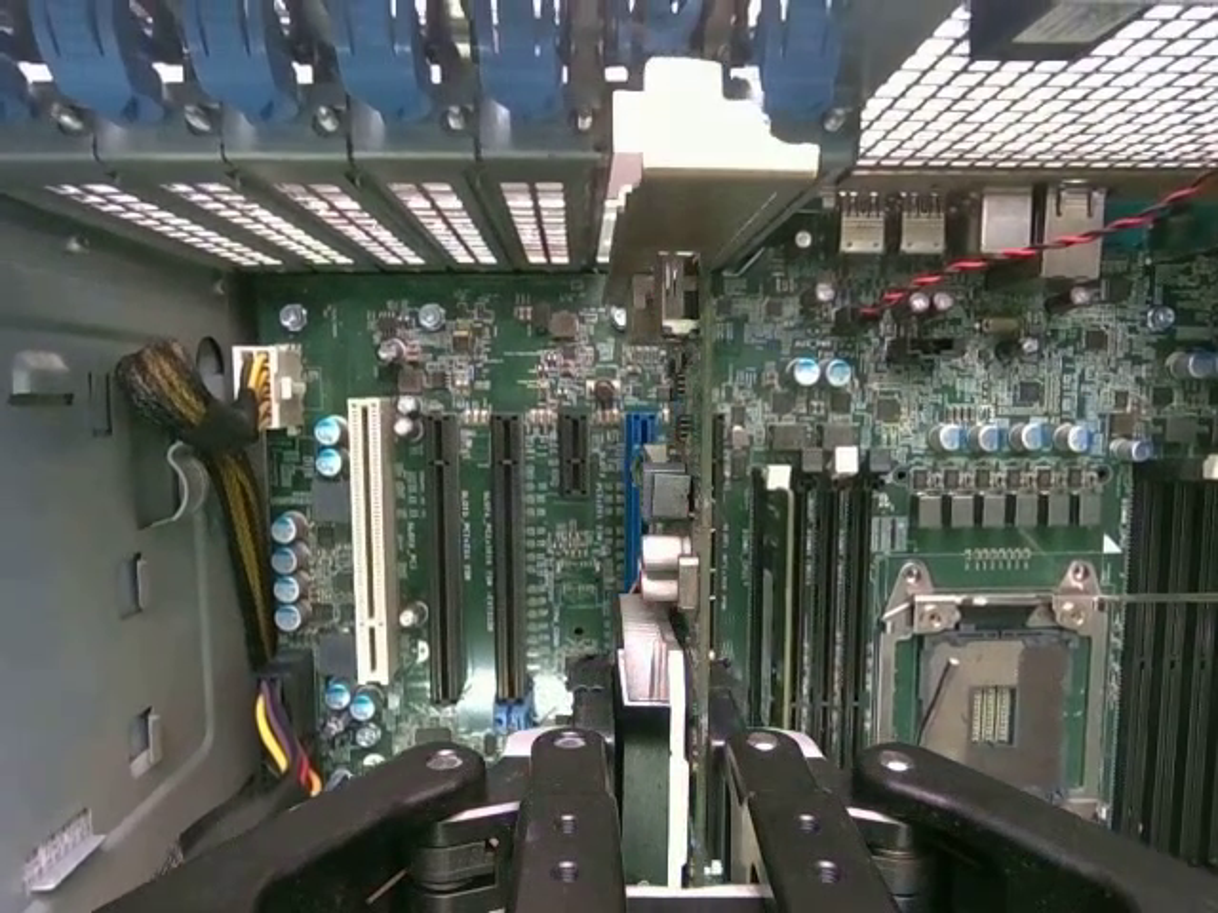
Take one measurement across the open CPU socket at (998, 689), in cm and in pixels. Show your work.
Real span ≈ 7.8 cm
Endpoints: (876, 689), (1104, 689)
Span in the image = 1104 − 876 = 228 px
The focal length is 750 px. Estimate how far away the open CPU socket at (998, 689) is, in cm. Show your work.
Depth = focal length × real span ÷ span in the image = 750 × 7.8 ÷ 228 = 25.7 cm
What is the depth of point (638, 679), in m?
0.128
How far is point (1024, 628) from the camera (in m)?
0.242
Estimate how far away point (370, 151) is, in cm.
12.1
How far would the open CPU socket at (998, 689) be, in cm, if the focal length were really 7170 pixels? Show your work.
Depth = focal length × real span ÷ span in the image = 7170 × 7.8 ÷ 228 = 245.3 cm
